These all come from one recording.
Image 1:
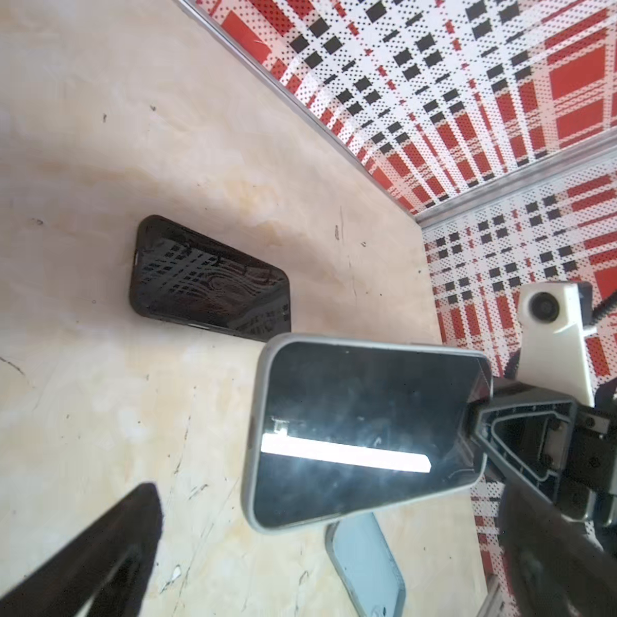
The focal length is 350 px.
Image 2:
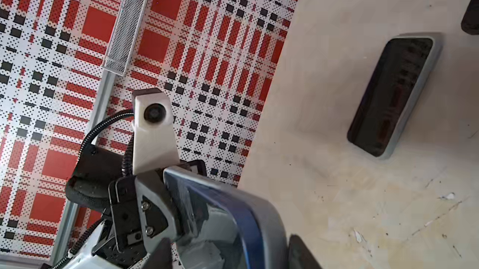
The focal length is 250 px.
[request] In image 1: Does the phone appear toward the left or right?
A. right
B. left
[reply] B.
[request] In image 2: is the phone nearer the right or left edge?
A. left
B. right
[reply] B.
